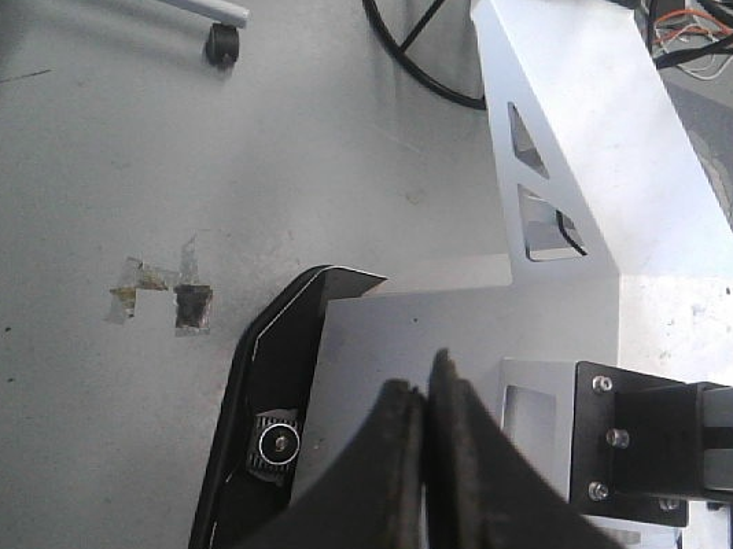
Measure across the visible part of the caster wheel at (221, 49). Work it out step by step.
True size ≈ 6.6 cm
Edge pixels: (221, 24), (221, 67)
Size in the image = 67 - 24 = 43 px
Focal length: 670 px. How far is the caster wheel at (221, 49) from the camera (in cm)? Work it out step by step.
Distance from the camera = focal length × true size / size in the image = 670 × 6.6 / 43 = 102.8 cm
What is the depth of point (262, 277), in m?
1.04
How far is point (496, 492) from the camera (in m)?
0.08
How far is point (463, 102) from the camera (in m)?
1.24
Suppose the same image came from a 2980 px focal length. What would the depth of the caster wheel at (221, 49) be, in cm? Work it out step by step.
Distance from the camera = focal length × true size / size in the image = 2980 × 6.6 / 43 = 457.4 cm
